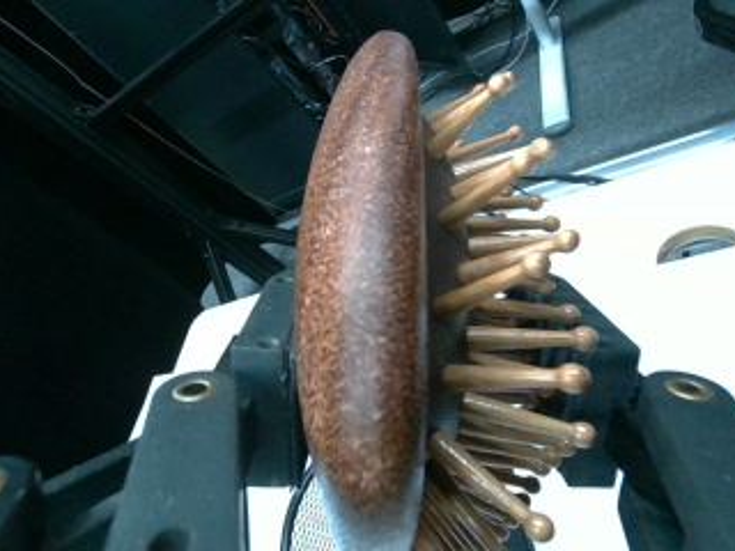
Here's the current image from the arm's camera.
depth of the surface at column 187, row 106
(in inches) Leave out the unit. 58.0
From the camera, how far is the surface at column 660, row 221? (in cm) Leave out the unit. 33.4
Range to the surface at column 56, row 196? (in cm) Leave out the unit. 134.2
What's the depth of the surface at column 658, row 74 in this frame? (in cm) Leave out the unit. 118.0
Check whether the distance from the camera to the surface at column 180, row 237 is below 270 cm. Yes.
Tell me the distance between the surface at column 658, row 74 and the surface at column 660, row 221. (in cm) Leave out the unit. 107.7
